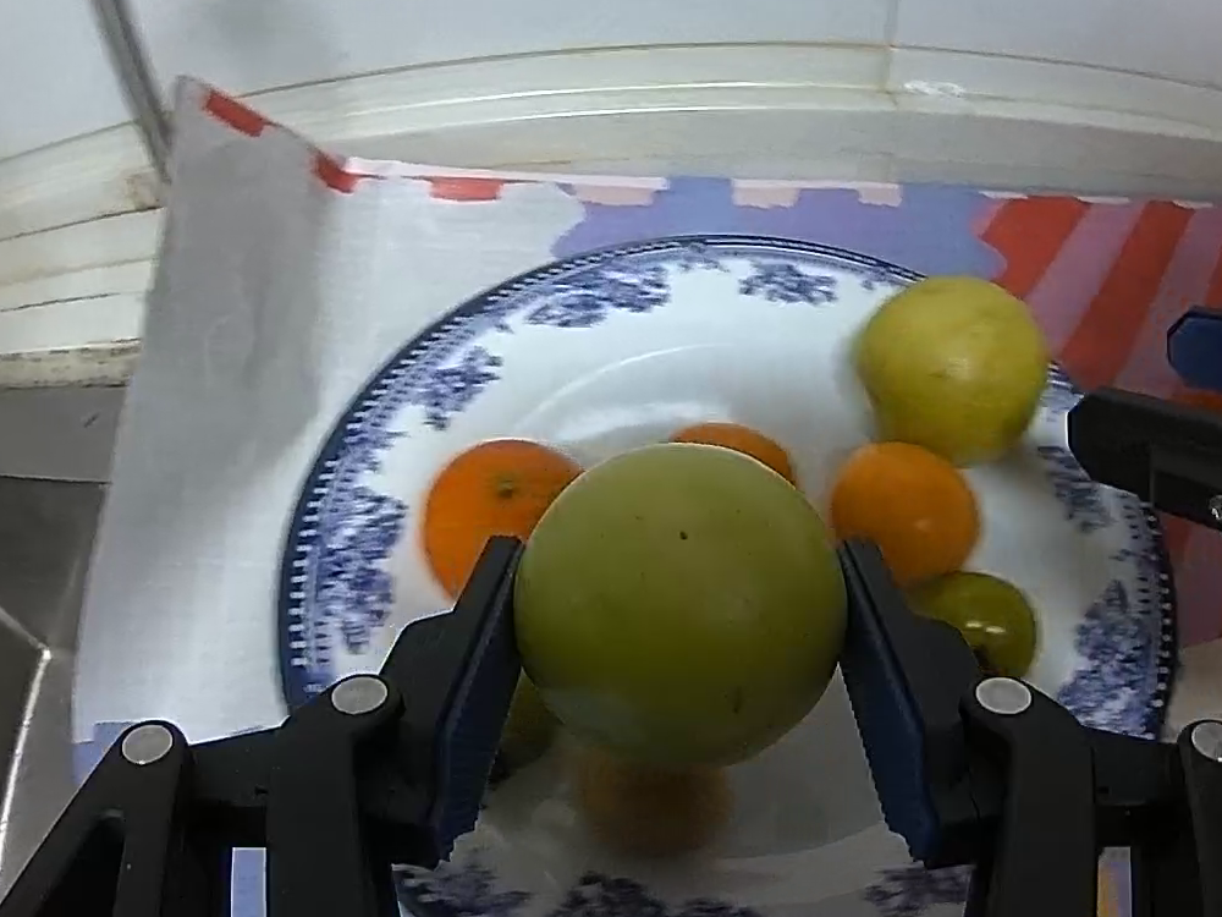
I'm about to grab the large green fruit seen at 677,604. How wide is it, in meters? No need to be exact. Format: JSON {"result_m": 0.04}
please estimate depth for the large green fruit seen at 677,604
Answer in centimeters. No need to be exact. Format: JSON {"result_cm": 9}
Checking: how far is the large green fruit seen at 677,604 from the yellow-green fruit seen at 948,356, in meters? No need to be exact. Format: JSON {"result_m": 0.11}
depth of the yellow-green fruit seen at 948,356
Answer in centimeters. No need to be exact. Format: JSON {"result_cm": 17}
